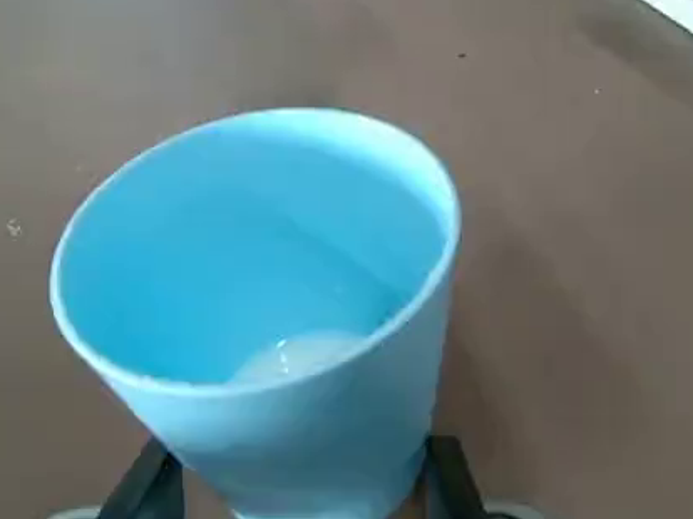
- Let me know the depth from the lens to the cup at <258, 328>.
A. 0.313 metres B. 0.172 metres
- B
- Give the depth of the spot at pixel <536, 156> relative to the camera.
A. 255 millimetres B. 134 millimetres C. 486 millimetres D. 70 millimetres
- A
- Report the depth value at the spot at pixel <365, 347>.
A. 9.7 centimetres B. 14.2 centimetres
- A
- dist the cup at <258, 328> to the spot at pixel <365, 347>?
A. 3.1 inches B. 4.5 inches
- A
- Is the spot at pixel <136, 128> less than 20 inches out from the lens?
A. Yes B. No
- A
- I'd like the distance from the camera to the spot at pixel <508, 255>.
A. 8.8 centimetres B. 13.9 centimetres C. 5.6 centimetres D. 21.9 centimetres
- D
